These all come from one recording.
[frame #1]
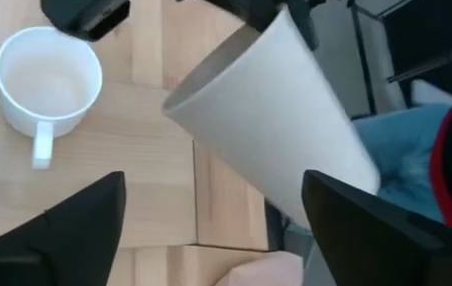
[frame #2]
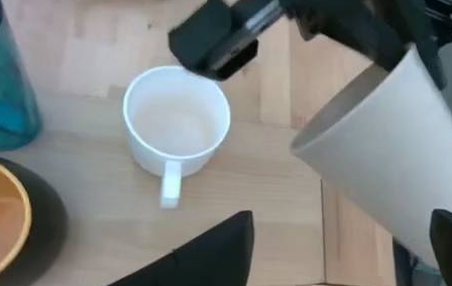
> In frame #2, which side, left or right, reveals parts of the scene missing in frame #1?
left
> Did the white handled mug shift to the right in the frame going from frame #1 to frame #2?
yes
